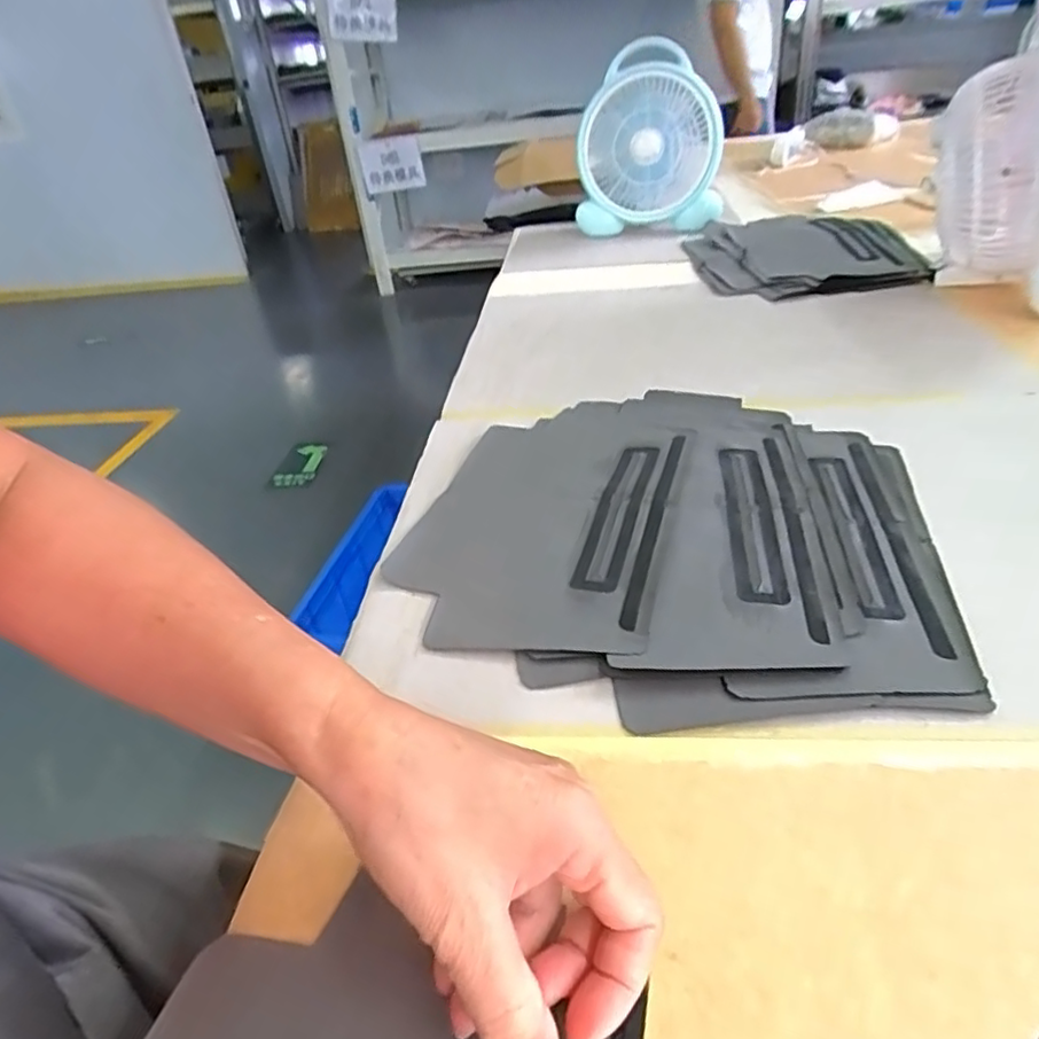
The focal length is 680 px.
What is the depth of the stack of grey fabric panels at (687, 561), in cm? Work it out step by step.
Endpoints: (382, 576), (931, 541)
Real size ≈ 37.1 cm
Apparent size = √((931 − 382)² + (576 − 541)²) = 550 px
Depth = focal length × real size ÷ apparent size = 680 × 37.1 ÷ 550 = 45.9 cm
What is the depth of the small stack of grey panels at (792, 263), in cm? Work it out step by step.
Endpoints: (692, 266), (911, 245)
Real size ≈ 29.3 cm
Apparent size = √((911 − 692)² + (266 − 245)²) = 220 px
Depth = focal length × real size ÷ apparent size = 680 × 29.3 ÷ 220 = 90.6 cm
